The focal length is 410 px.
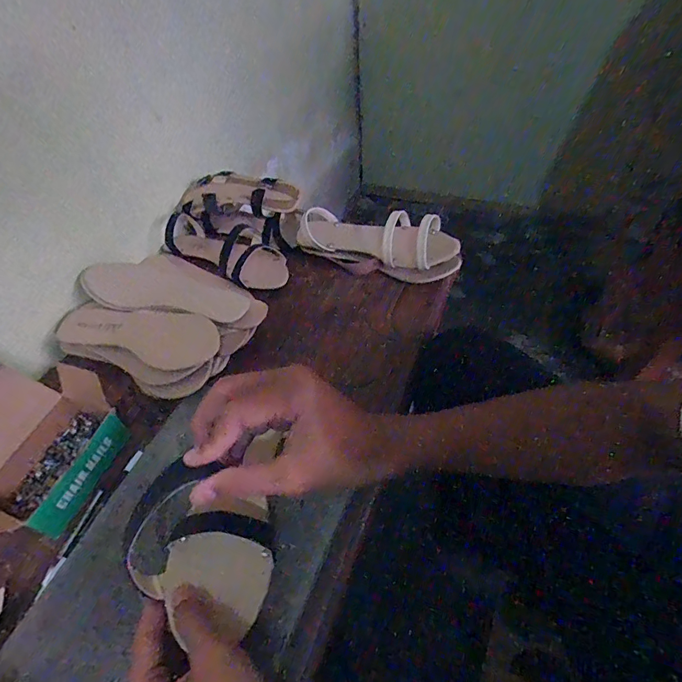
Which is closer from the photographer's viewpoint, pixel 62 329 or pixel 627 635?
pixel 627 635

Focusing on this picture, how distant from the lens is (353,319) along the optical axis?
1.776 feet

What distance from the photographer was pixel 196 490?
0.249m

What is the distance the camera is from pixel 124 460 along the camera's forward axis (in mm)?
431

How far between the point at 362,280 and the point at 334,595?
38.4 cm

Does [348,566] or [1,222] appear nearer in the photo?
[348,566]

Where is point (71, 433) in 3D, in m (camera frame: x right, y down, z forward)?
(-0.295, 0.102, 0.447)

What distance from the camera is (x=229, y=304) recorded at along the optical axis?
503 millimetres

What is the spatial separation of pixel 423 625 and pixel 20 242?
0.580 m

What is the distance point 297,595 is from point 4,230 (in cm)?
49.9

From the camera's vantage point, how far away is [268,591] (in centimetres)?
30.9

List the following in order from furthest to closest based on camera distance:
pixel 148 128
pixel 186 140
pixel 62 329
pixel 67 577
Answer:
pixel 186 140 > pixel 148 128 > pixel 62 329 > pixel 67 577

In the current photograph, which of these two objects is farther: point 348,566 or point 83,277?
point 83,277

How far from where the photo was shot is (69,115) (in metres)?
0.500

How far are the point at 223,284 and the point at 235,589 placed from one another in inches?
14.93

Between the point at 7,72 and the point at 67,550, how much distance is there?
1.602ft

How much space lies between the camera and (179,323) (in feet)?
1.596

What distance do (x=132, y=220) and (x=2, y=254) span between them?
0.180 meters

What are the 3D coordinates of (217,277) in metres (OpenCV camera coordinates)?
(-0.176, -0.090, 0.584)

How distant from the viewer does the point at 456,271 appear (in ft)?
1.773

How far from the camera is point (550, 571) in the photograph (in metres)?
0.324

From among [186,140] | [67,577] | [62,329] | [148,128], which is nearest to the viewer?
[67,577]

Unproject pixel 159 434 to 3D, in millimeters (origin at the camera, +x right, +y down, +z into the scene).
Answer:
(-198, 102, 445)
